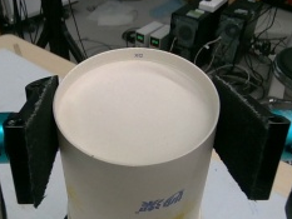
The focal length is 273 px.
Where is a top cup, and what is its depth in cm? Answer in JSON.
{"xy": [138, 168], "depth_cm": 7.8}
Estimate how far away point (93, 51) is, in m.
1.964
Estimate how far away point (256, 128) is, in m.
0.077
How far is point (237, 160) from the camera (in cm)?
8.9
